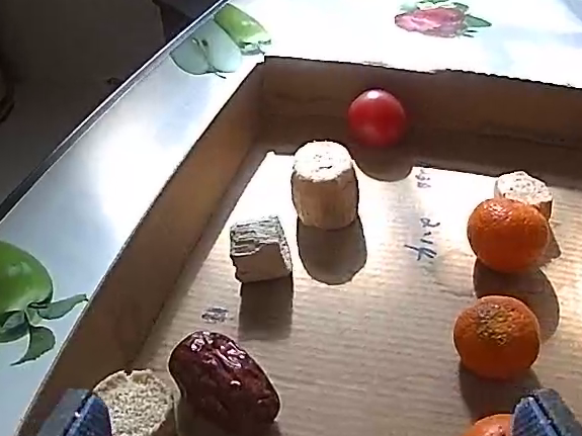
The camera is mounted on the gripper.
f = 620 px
Should I tell a person facing the camera to turn to their right from the red tomato located at x=375, y=114 to find the dark red date located at x=217, y=375?
A. no
B. yes
B
Scanning upward from the bottom edge of the image, which of the dark red date located at x=217, y=375 or the red tomato located at x=375, y=114 do you hit first?
A. the dark red date
B. the red tomato
A
If this picture were rotated 90 degrees clockwise, which of the dark red date located at x=217, y=375 or the red tomato located at x=375, y=114 would be further left?
A. the dark red date
B. the red tomato
A
If this photo were turned upside down, would the red tomato located at x=375, y=114 show up to the left or right of the dark red date located at x=217, y=375?
A. left
B. right
A
